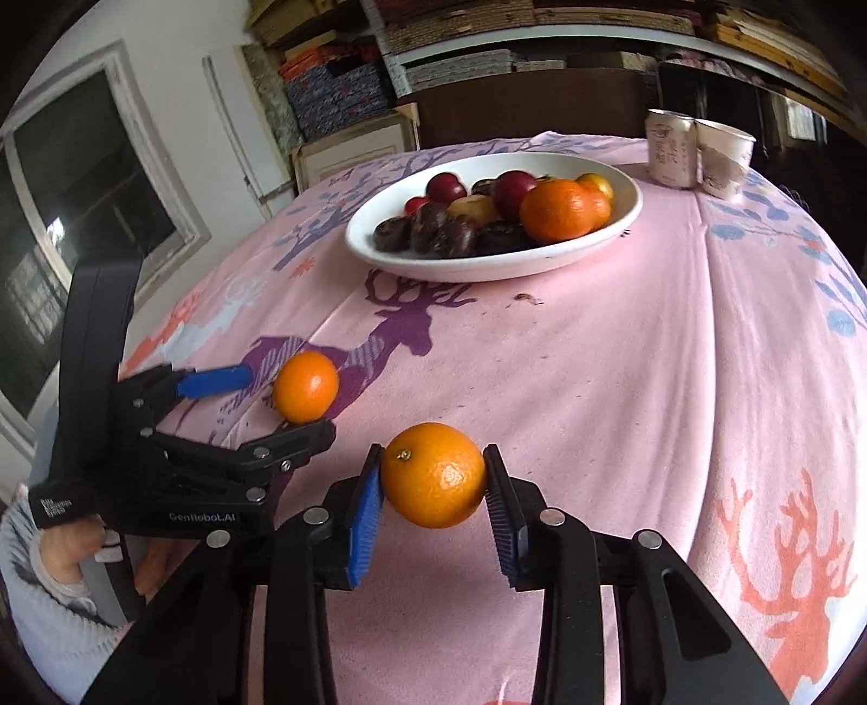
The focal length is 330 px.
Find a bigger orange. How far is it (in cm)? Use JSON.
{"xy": [432, 470], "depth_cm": 9.7}
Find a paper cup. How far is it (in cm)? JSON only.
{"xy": [672, 158], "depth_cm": 23.8}
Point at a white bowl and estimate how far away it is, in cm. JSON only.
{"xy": [510, 265], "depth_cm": 17.5}
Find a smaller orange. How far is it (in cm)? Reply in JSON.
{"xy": [308, 383], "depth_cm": 16.3}
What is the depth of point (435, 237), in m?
0.20
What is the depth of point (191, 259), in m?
1.01
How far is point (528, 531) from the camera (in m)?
0.07
